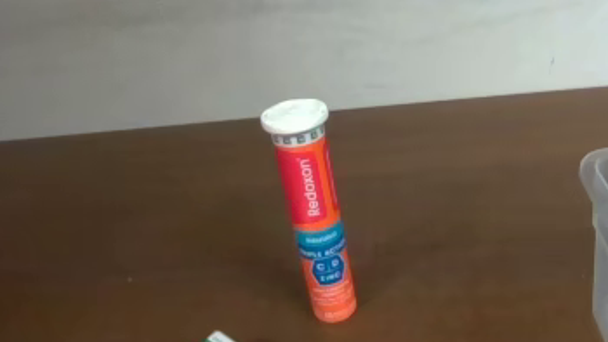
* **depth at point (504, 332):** 30.7 centimeters.
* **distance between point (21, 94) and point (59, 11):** 11.5 centimeters.
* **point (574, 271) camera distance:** 33.6 centimeters.
